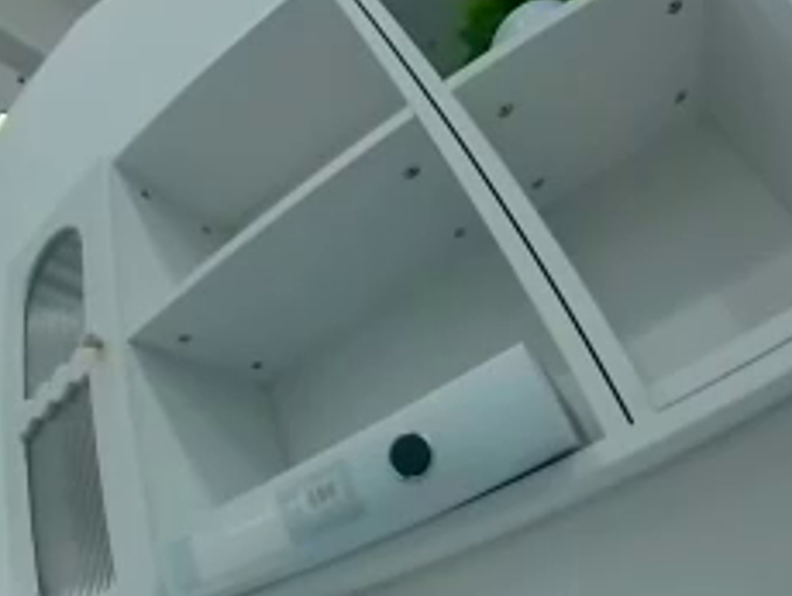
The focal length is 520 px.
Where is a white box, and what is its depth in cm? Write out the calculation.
Position in the image: (377, 470)
Endpoints: (337, 444), (385, 540)
Size in the image = √((385 - 337)² + (540 - 444)²) = 107 px
True size ≈ 6.7 cm
Distance from the camera = focal length × true size / size in the image = 520 × 6.7 / 107 = 32.6 cm
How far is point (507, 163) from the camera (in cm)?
50.1
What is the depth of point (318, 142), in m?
0.760
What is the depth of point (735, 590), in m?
0.408
